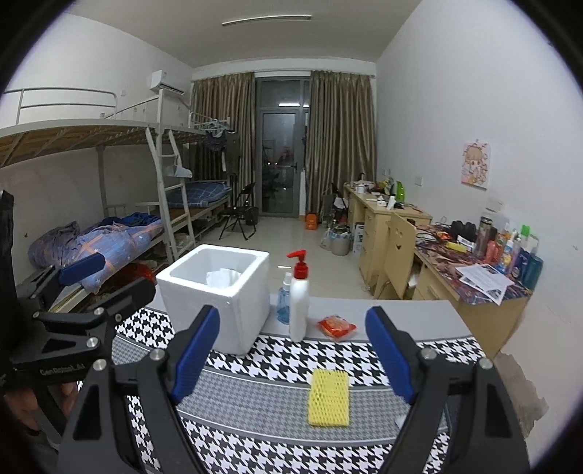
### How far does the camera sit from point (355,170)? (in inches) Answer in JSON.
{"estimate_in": 139.4}

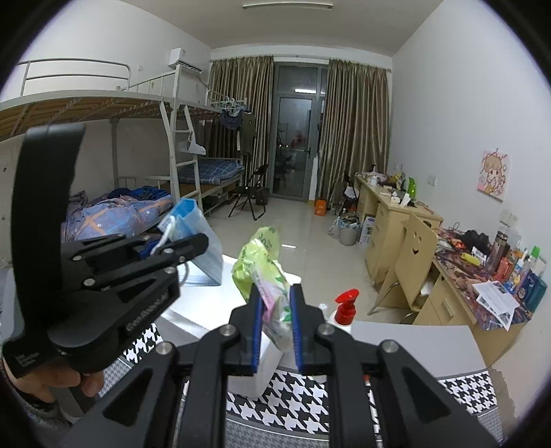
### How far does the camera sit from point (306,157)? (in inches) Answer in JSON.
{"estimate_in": 142.3}

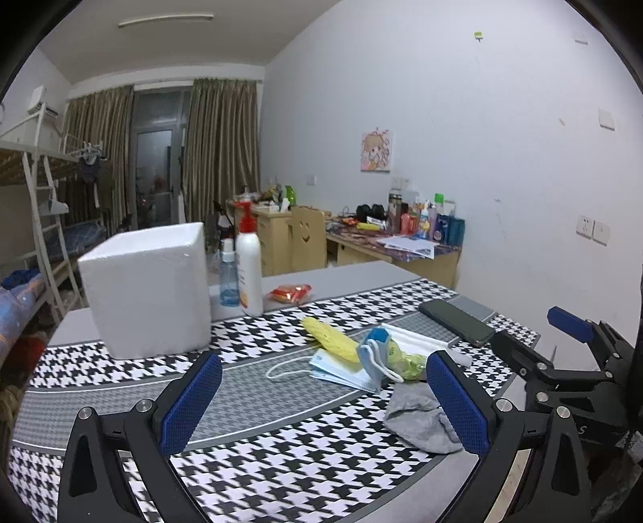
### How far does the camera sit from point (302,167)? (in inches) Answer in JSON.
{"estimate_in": 95.8}

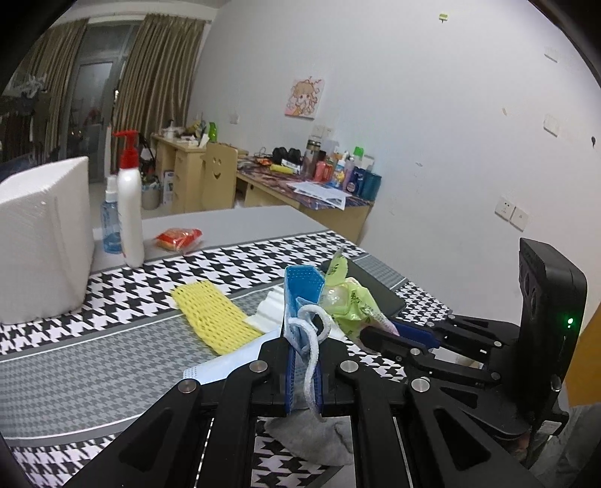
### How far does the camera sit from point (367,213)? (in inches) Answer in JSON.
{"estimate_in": 47.1}

